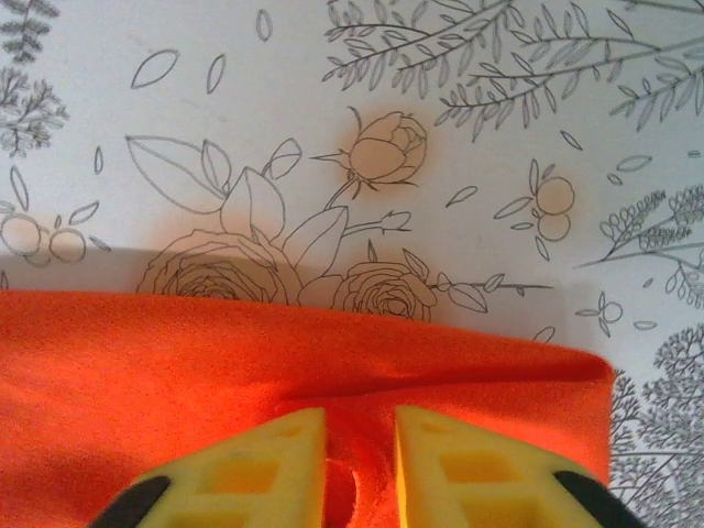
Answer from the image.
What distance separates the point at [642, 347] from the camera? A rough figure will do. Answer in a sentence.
From the viewpoint of this photo, the point at [642, 347] is 12 centimeters away.
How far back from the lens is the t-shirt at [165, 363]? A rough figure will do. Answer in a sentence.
The image puts the t-shirt at [165, 363] at a depth of 10 centimeters.
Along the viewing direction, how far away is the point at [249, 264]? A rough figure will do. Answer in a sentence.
The range from the camera to the point at [249, 264] is 11 centimeters.
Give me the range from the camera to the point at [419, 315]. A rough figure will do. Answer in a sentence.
Relative to the camera, the point at [419, 315] sits at a depth of 11 centimeters.
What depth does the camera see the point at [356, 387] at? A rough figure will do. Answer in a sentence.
The point at [356, 387] lies at roughly 11 centimeters from the camera.
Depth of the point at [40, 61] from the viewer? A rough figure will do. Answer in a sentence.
By my estimate, the point at [40, 61] is 9 centimeters from the camera.
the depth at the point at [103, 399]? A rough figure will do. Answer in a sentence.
The camera sees the point at [103, 399] at a depth of 10 centimeters.
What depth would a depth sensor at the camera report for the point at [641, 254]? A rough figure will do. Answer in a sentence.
The estimated depth of the point at [641, 254] from the camera is 11 centimeters.
